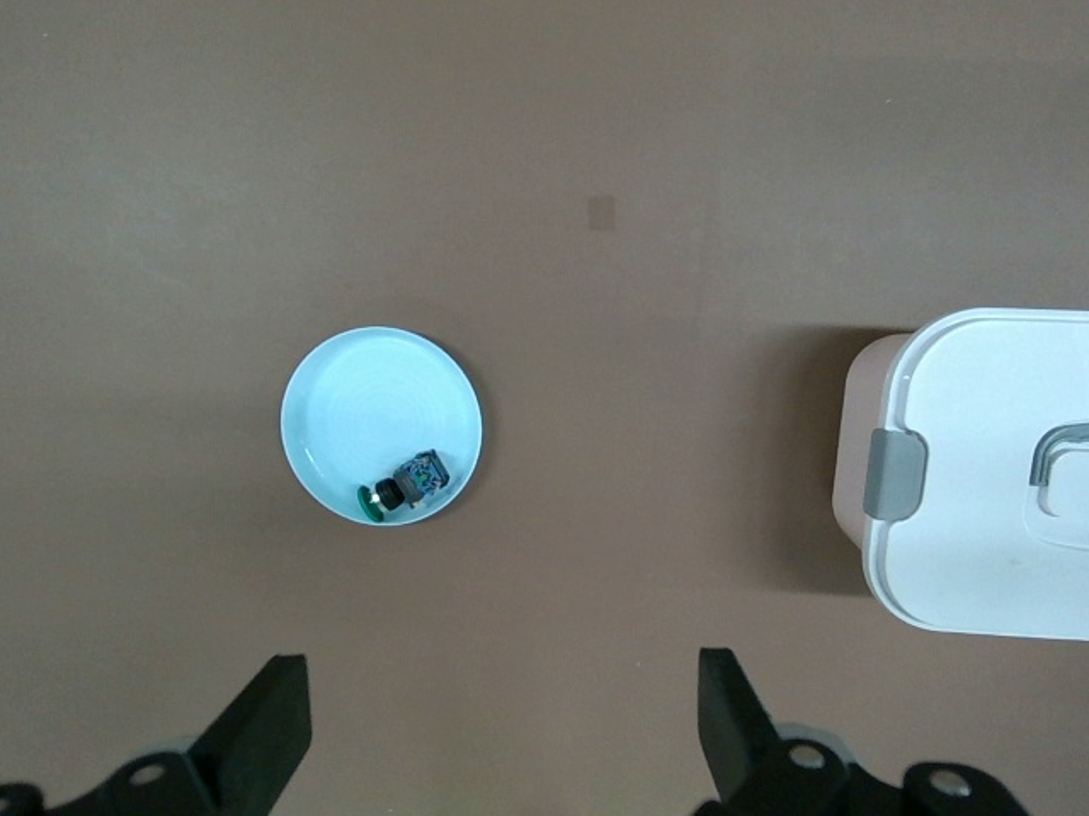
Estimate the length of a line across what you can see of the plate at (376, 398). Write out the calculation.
Actual size ≈ 18.5 cm
Opposite edges: (281, 425), (482, 425)
Apparent size = 482 - 281 = 201 px
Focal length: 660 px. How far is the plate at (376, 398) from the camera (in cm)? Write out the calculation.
Distance from the camera = focal length × actual size / apparent size = 660 × 18.5 / 201 = 60.7 cm
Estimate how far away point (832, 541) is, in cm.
62.8
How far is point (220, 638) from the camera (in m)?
0.66
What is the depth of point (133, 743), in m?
0.68
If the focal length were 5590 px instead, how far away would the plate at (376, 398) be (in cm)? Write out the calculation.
Distance from the camera = focal length × actual size / apparent size = 5590 × 18.5 / 201 = 514.5 cm
